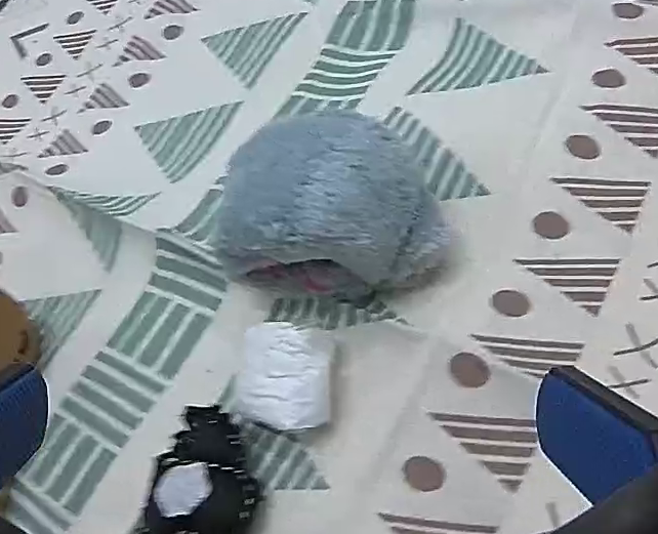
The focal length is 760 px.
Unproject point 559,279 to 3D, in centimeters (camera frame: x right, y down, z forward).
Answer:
(10.2, 0.7, 32.9)

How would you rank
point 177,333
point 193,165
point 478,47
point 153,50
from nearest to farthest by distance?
point 177,333
point 478,47
point 193,165
point 153,50

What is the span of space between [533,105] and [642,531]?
335 mm

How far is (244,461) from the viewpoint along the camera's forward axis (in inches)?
12.29

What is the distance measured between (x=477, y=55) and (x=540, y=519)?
0.26 metres

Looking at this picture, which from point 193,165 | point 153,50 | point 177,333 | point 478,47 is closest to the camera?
point 177,333

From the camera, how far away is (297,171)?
29.9 cm

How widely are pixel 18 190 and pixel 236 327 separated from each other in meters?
0.21

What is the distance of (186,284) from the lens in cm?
39.6

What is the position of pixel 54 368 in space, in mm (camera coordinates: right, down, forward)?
(-150, 58, 401)

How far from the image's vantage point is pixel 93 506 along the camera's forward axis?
1.110ft

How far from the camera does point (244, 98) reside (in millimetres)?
470

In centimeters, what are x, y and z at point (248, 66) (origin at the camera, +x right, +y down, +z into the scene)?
(-5.2, -13.1, 48.5)

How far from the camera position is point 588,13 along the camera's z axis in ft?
1.28

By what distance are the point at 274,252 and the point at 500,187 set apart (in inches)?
4.85

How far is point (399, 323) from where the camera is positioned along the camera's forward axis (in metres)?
0.33

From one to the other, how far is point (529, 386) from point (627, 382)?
41mm

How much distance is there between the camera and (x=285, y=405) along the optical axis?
0.31m

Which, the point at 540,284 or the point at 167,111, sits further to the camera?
the point at 167,111

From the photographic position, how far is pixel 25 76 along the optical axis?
0.58m

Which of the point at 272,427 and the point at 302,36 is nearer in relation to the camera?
the point at 272,427

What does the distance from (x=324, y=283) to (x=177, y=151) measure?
178 mm
